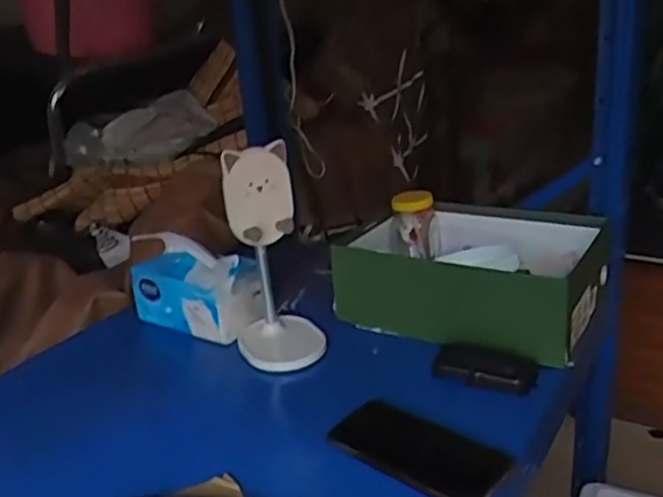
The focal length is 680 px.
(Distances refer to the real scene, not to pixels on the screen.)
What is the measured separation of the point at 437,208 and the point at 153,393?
0.464 metres

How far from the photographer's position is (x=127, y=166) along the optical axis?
146.6cm

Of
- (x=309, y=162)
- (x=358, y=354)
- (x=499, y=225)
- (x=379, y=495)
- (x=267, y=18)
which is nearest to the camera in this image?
(x=379, y=495)

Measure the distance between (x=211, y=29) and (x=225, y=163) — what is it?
42.81 inches

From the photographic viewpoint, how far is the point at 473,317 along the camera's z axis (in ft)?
2.703

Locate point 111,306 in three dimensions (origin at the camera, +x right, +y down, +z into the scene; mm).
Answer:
(-364, 95, 1119)

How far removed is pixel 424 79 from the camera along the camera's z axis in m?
2.047

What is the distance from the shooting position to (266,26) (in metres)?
1.184

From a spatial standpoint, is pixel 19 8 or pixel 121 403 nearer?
pixel 121 403

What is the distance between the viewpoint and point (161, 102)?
1683 millimetres

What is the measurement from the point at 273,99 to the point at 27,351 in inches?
24.02

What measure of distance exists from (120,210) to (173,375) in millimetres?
666

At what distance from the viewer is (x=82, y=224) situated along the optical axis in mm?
1429

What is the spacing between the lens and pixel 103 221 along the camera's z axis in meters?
1.423

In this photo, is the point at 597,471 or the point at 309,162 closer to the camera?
the point at 597,471

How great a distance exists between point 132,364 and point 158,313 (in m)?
0.076

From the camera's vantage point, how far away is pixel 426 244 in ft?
3.248

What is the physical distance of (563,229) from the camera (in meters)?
0.861

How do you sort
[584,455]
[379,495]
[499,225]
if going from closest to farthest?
[379,495] → [499,225] → [584,455]

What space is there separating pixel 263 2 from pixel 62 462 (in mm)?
790

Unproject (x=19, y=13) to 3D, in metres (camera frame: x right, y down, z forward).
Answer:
(-0.708, -0.533, 1.534)

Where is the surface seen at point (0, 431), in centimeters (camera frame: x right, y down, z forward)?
(-42.9, 23.7, 87.7)

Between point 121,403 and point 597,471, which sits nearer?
point 121,403
